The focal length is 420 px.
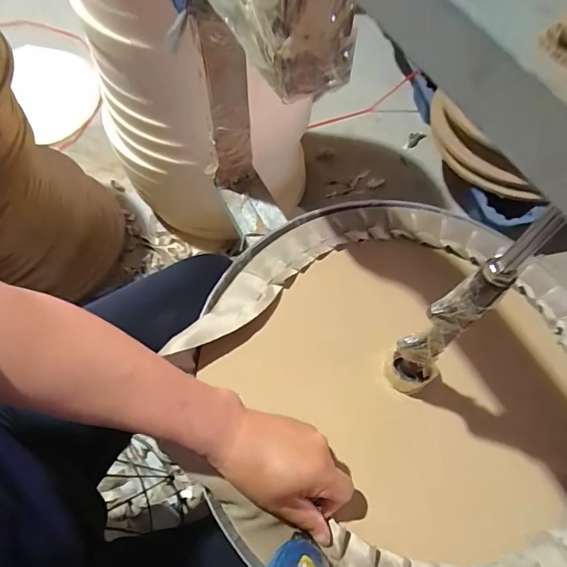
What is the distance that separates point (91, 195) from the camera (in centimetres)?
128.2

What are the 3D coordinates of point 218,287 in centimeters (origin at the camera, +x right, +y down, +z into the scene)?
(-7.8, 0.6, 50.8)

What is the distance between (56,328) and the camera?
320mm

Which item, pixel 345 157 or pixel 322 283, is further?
pixel 345 157

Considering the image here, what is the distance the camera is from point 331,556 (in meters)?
0.376

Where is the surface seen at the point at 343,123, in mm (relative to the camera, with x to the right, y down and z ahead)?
(218, -571, 1527)

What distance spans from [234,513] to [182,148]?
73.6 centimetres

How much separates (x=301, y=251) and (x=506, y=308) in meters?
0.268

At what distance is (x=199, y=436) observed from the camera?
342mm

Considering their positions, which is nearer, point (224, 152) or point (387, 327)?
point (387, 327)

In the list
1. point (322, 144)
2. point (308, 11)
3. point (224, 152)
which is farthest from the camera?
point (322, 144)

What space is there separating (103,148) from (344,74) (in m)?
1.284

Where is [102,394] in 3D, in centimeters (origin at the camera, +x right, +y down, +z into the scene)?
(-13.8, 8.6, 31.9)

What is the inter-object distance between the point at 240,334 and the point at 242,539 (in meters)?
0.204

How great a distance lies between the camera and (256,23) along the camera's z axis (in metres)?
0.380

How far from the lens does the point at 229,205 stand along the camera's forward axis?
79.1 cm

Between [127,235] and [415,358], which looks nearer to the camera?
[415,358]

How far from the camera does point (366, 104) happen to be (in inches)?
59.59

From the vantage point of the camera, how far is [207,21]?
0.547 metres

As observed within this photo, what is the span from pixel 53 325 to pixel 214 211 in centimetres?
82.8

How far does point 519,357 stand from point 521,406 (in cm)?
5.9

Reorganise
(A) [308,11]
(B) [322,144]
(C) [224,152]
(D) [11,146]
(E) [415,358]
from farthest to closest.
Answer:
1. (B) [322,144]
2. (D) [11,146]
3. (C) [224,152]
4. (E) [415,358]
5. (A) [308,11]

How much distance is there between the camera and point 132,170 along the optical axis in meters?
1.036
